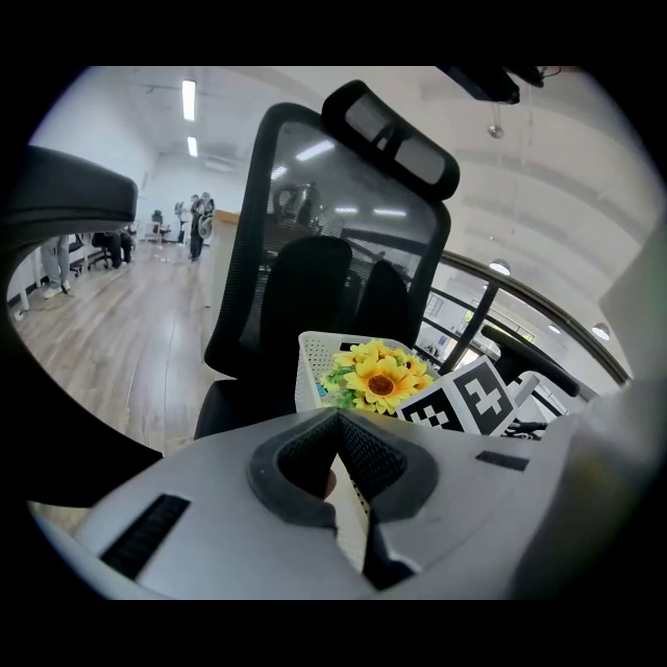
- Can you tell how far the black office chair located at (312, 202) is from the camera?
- 22.0 centimeters
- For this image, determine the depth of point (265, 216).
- 19.3 centimeters
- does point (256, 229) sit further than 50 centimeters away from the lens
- No
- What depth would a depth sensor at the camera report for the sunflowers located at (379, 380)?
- 21.5 centimeters
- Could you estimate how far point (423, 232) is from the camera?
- 34.1 centimeters
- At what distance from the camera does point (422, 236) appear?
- 34.4 centimeters
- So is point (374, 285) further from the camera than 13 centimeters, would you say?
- Yes
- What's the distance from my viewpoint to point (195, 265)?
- 210.4 centimeters
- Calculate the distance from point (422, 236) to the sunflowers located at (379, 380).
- 37.6 centimeters
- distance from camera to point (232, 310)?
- 21.0 centimeters
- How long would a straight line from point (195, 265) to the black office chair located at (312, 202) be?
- 318.4 centimeters
